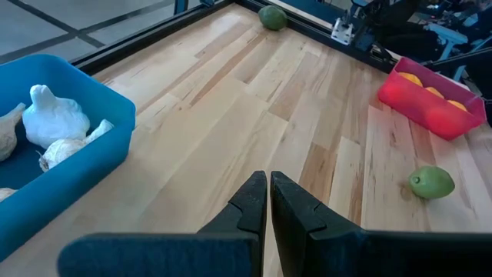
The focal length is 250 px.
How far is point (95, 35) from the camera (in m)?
1.89
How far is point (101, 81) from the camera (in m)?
0.34
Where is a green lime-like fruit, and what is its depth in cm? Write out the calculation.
Position in the image: (431, 181)
Endpoints: (432, 166), (432, 198)
Span in pixels = 198 - 166 = 32 px
True span: about 4.4 cm
Distance = focal length * true span / span in pixels = 250 * 4.4 / 32 = 34.4 cm
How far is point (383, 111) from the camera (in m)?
0.51
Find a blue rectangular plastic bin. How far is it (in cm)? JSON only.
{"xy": [50, 189], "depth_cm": 18.8}
